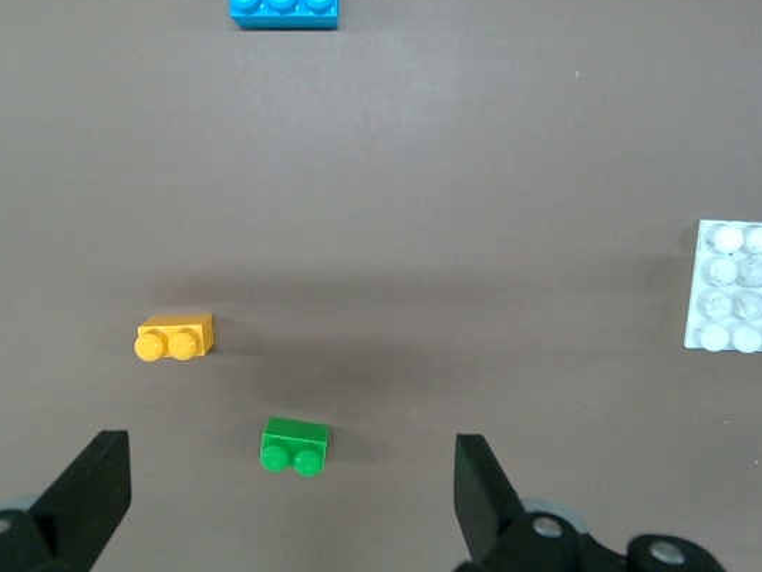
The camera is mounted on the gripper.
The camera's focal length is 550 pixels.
The green brick at 292,443 appears at a camera distance of 0.528 m.
Width-wise, the yellow block at 181,337 comes in at 0.040 m.
The physical width of the green brick at 292,443 comes out to 0.062 m.
